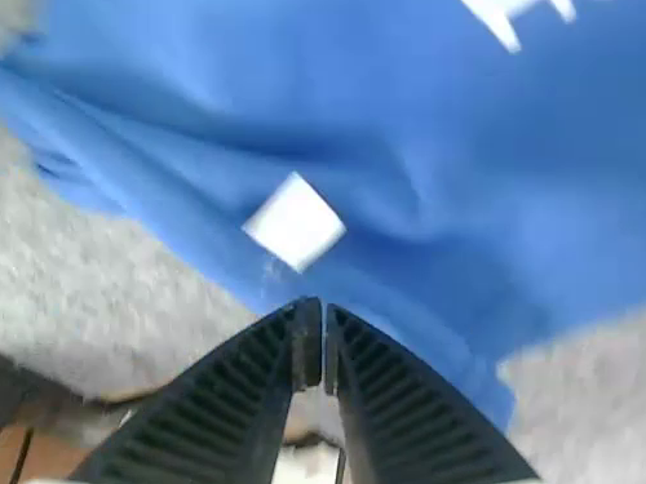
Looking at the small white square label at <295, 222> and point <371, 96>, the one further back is the small white square label at <295, 222>.
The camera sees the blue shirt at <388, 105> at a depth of 16.1 centimeters.
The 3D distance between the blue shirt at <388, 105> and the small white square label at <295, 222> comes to 4.8 centimeters.
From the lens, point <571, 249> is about 18.3 centimeters away.
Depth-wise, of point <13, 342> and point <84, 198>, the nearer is point <84, 198>.
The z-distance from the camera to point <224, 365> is 10.8 centimeters.
